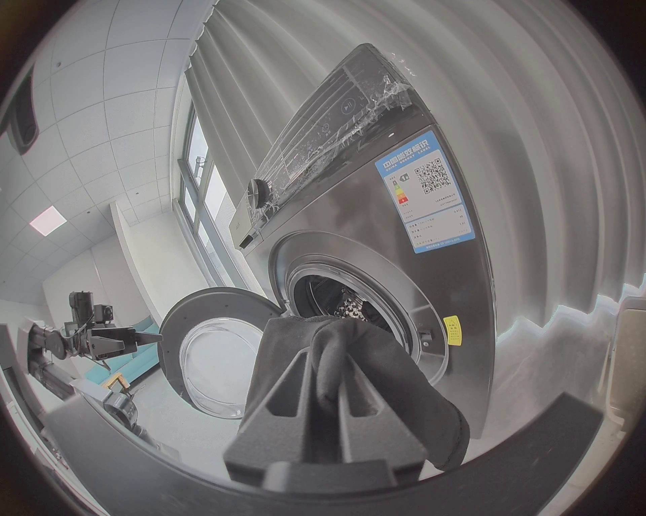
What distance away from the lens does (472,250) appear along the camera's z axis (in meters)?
0.141

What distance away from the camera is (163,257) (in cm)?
266.1

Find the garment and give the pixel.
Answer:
(397, 383)

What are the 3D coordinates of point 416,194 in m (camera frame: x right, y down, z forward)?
(0.092, -0.063, 0.156)

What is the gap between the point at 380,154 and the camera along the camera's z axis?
0.520 feet

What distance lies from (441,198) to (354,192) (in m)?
0.097

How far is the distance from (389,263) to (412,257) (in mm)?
34

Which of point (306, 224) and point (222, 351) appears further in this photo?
point (222, 351)

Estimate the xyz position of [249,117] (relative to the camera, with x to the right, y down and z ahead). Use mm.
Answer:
(-409, -775, 755)

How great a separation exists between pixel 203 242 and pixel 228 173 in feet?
8.958

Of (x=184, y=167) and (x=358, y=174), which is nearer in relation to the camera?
(x=358, y=174)

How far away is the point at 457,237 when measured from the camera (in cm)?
14.6

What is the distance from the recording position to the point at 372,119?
138 mm

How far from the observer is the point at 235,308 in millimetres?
444

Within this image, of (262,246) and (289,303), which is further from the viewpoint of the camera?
(289,303)

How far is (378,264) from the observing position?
22.9 cm

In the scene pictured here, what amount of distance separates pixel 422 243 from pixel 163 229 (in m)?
4.291

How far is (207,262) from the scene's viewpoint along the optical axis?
316.3cm
